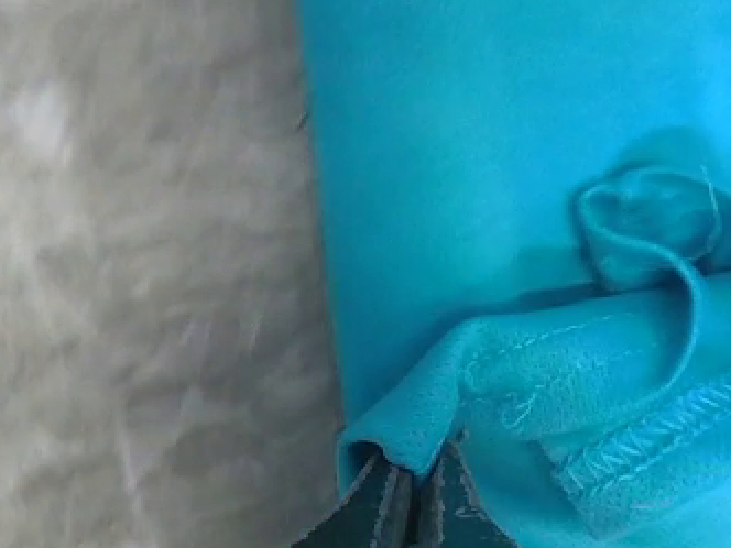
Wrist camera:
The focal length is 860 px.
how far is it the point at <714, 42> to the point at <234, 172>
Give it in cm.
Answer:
Around 9.4 cm, point to point.
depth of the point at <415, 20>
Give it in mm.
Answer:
It's roughly 147 mm from the lens.
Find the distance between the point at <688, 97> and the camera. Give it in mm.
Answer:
Approximately 165 mm.
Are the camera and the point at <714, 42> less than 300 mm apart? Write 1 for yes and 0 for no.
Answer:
1
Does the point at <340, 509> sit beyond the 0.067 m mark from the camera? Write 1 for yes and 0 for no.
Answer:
1
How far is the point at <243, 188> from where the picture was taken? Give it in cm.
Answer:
It's 14.4 cm away.
